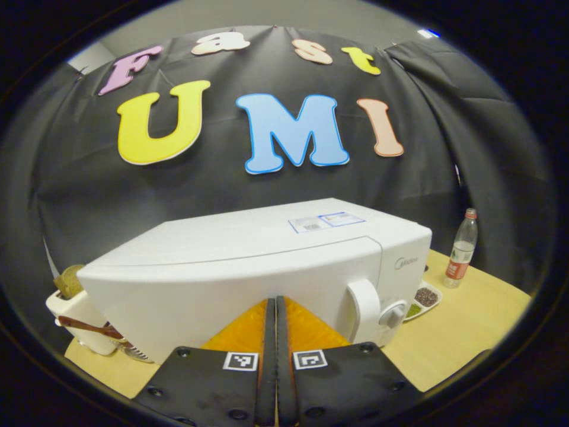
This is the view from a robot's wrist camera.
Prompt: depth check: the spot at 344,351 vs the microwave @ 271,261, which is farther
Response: The microwave @ 271,261 sits farther back.

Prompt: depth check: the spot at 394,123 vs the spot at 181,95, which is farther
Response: The spot at 394,123 sits farther back.

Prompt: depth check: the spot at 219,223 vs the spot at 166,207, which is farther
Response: The spot at 166,207 sits farther back.

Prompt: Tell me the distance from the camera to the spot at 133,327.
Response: It's 13 centimeters away.

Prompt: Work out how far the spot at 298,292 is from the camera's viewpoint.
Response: It's 15 centimeters away.

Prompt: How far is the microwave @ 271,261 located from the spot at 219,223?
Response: Roughly 19 centimeters in a straight line.

